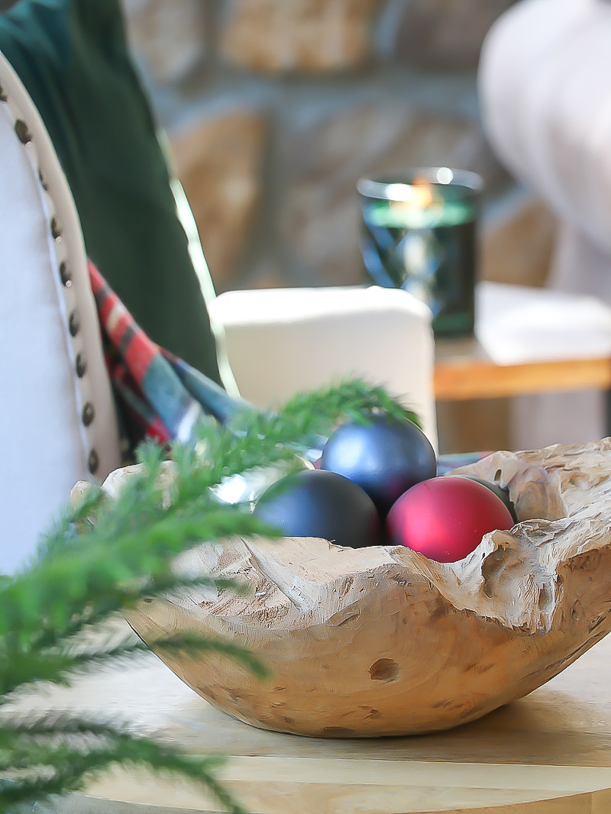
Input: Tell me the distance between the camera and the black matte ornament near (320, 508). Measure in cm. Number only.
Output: 84.5
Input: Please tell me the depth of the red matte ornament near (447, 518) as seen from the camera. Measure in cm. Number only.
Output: 84.6
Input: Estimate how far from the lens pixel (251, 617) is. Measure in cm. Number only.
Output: 78.7
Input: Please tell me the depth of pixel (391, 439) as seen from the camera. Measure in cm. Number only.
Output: 89.3
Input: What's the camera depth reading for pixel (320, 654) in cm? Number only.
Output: 78.8
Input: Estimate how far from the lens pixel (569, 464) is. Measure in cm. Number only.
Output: 89.7
